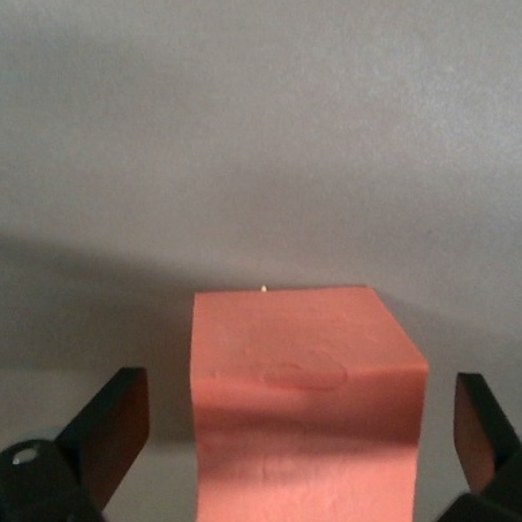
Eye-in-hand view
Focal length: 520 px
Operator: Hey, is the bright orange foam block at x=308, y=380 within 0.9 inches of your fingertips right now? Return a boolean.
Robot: false
